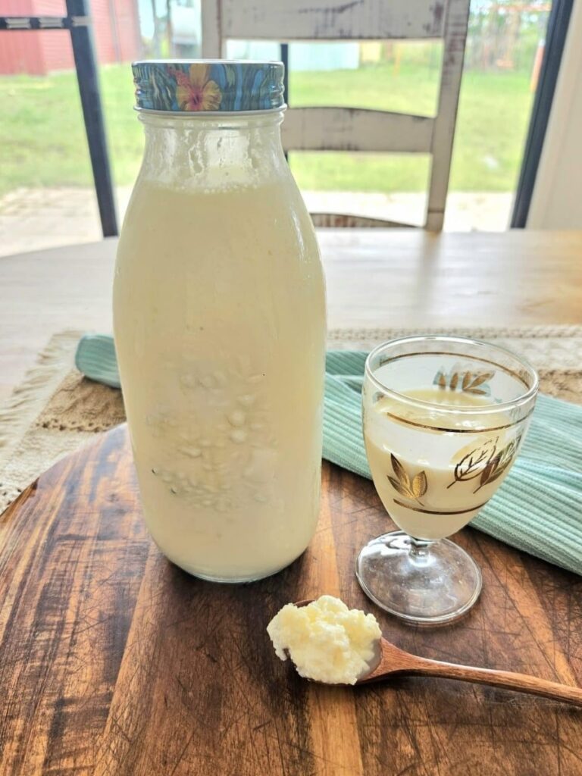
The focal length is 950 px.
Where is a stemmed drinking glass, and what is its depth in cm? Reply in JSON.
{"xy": [438, 464], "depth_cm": 39.1}
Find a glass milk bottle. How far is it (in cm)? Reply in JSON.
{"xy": [219, 324], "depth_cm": 36.6}
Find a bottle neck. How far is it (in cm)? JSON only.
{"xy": [213, 150], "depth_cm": 35.9}
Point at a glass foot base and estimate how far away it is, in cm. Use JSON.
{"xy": [419, 577], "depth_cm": 43.1}
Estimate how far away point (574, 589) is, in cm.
42.4
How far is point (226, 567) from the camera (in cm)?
41.8
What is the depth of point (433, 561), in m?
0.44
